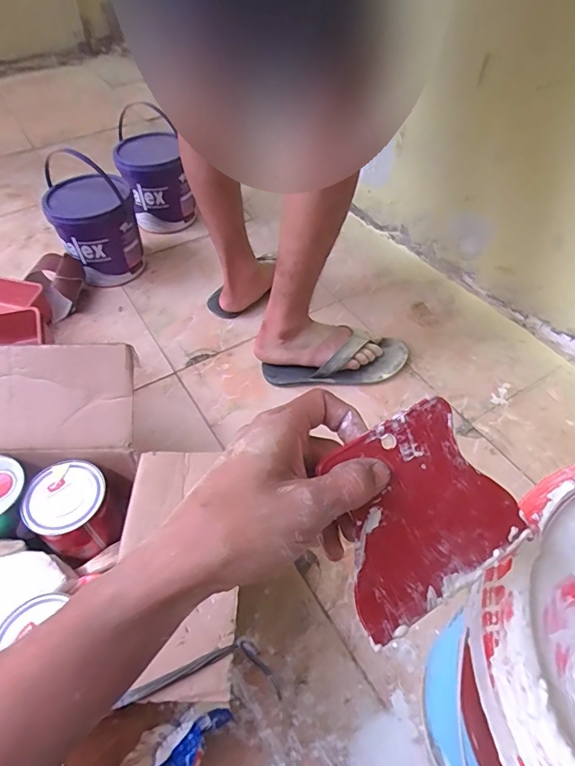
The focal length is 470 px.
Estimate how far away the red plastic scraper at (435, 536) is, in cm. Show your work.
Edge pixels: (355, 607), (514, 497)
True span ≈ 11.7 cm
Span in pixels = √((514 - 355)² + (607 - 497)²) = 193 px
Depth = focal length × true span / span in pixels = 470 × 11.7 / 193 = 28.5 cm
